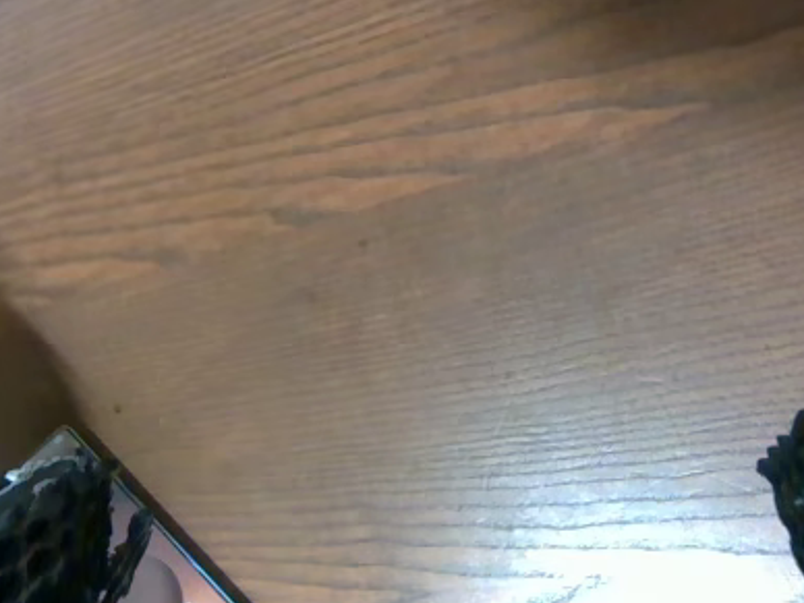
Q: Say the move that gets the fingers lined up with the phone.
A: 124 mm left, 235 mm down
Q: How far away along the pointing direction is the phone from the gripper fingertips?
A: 170 mm
